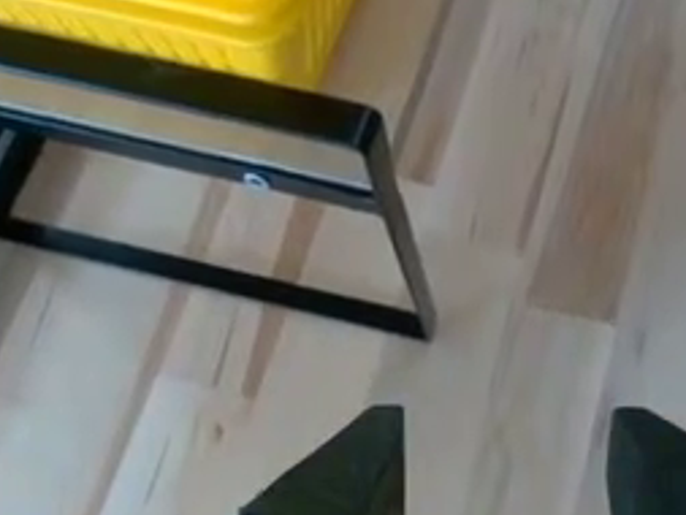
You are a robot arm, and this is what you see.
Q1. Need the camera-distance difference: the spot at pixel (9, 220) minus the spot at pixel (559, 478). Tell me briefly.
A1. Around 3.3in deeper.

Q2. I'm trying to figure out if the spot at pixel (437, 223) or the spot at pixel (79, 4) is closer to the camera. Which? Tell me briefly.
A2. The spot at pixel (79, 4) is closer to the camera.

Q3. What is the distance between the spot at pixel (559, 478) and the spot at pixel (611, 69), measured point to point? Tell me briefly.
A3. 7.6in or so.

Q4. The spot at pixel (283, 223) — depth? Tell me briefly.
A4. Roughly 15.6in.

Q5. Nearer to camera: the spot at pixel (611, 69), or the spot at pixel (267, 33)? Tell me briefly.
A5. Should be the spot at pixel (267, 33).

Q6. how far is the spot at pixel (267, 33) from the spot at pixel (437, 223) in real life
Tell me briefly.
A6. I get 8.3in.

